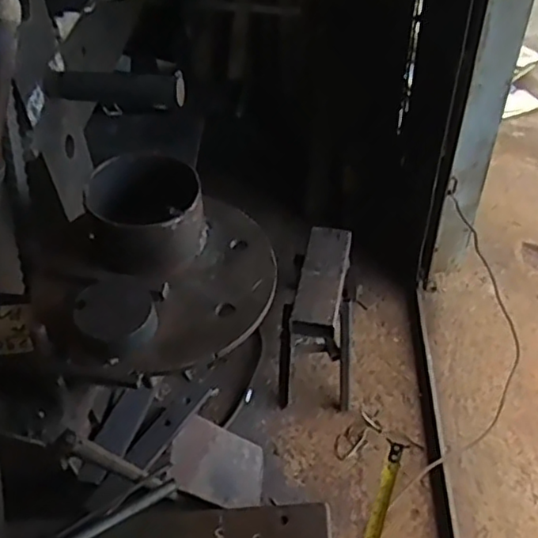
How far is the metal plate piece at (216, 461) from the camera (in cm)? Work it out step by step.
Edges: (170, 461), (263, 461)
Real span ≈ 18.7 cm
Span in pixels = 263 - 170 = 93 px
Focal length ≈ 630 px
Distance = focal length × real span / span in pixels = 630 × 18.7 / 93 = 126.7 cm
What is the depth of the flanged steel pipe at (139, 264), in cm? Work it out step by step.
Edges: (33, 274), (277, 274)
Real span ≈ 24.7 cm
Span in pixels = 277 - 33 = 244 px
Distance = focal length × real span / span in pixels = 630 × 24.7 / 244 = 63.8 cm
